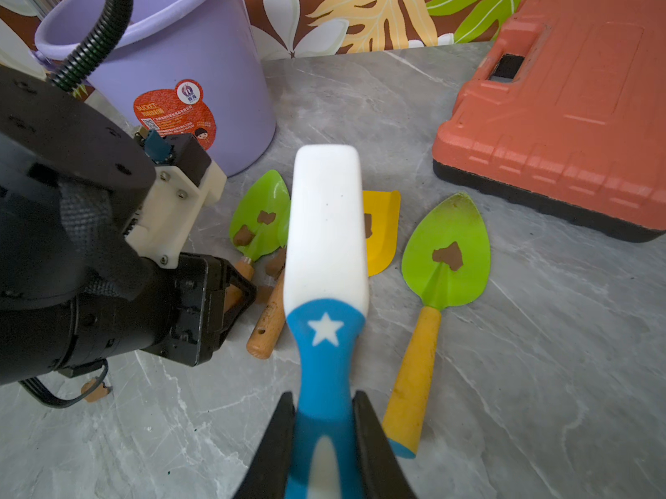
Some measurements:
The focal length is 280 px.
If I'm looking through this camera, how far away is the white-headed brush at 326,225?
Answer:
Maybe 12.2 cm.
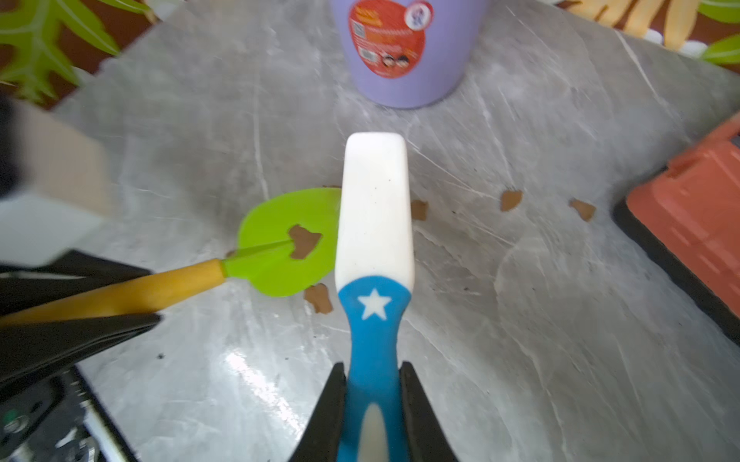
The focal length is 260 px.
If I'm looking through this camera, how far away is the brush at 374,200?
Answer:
Maybe 12.4 cm.
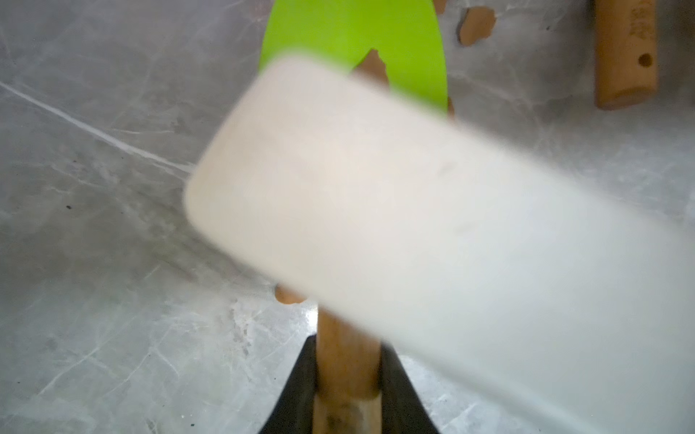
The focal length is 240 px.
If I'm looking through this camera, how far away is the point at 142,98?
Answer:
Maybe 14.1 cm.
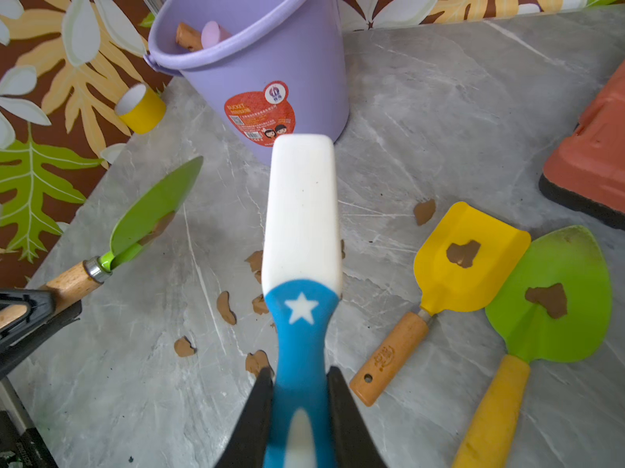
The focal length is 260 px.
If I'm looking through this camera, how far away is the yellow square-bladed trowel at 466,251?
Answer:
Maybe 25.3 cm.
